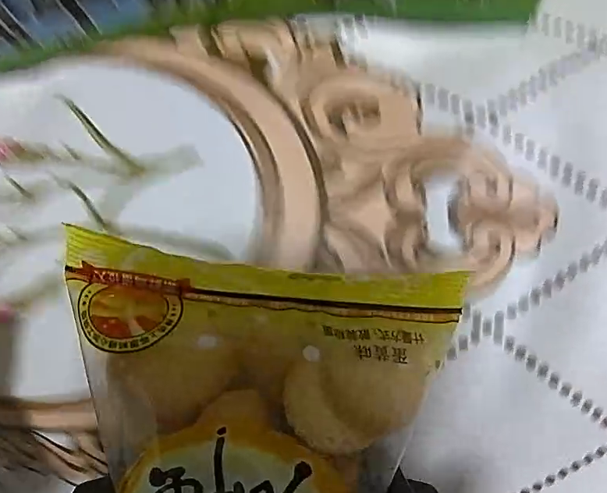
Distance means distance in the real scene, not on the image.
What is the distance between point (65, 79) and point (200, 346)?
0.13 meters

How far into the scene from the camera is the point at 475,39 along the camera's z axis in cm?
14.1

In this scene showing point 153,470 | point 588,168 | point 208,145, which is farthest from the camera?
point 208,145

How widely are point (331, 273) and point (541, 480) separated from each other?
87mm

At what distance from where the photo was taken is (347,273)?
134 mm

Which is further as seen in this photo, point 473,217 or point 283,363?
point 473,217

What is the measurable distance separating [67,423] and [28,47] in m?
0.14

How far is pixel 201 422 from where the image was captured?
8.7cm

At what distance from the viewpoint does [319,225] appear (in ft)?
0.45

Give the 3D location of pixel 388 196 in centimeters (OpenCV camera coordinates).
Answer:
(2.4, -1.4, 13.6)

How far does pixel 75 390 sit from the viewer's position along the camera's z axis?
0.14 metres

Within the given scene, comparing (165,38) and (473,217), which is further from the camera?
(165,38)

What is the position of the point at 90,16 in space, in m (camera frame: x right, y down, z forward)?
(-0.072, -0.084, 0.145)

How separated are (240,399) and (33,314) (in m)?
0.10

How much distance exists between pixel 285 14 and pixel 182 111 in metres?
0.05

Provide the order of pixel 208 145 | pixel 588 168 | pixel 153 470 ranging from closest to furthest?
1. pixel 153 470
2. pixel 588 168
3. pixel 208 145

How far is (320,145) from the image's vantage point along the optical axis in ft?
0.47

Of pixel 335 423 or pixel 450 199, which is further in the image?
pixel 450 199

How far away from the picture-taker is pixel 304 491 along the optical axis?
8.6cm

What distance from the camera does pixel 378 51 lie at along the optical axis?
0.15 m

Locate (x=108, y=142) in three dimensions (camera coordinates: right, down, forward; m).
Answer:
(-0.065, -0.037, 0.152)

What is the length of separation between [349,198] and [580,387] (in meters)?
0.09

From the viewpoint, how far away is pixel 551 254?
123 mm
